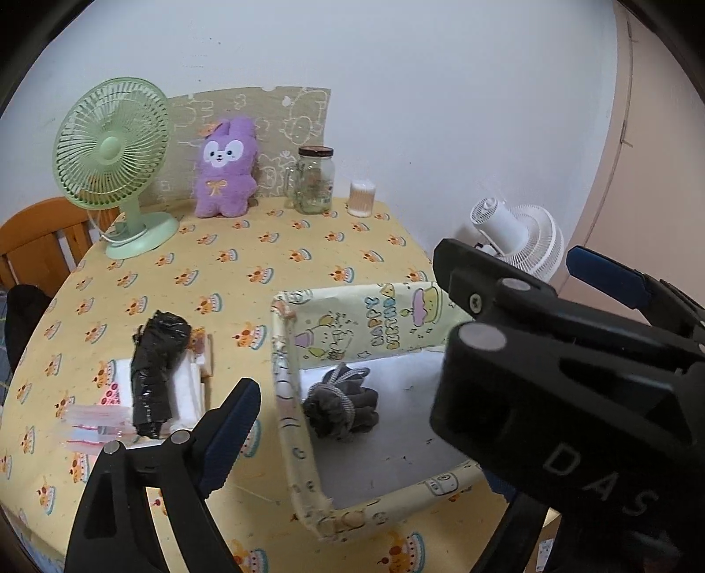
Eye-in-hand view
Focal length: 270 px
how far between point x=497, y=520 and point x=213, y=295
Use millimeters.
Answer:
405 mm
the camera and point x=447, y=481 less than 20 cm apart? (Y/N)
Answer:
Y
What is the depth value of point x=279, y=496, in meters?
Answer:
0.166 m
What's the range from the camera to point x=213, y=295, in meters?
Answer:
0.322 m
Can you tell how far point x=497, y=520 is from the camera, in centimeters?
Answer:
15.7 cm
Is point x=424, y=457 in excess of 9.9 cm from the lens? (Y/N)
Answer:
Y
